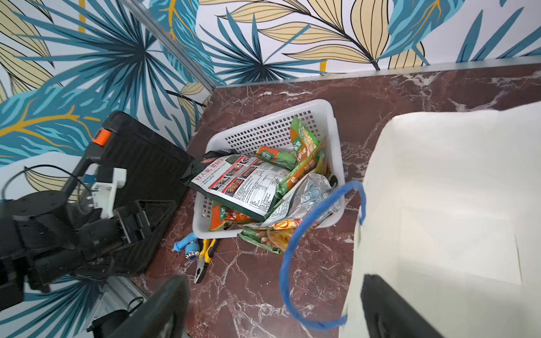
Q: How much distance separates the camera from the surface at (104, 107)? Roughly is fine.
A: 26 inches.
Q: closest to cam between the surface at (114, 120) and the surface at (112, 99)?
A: The surface at (114, 120).
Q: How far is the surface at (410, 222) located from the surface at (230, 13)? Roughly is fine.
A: 26 inches.
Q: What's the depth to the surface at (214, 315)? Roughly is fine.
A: 20 inches.
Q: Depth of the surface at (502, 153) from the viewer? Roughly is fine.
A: 8 inches.
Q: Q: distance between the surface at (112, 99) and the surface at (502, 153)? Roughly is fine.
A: 35 inches.
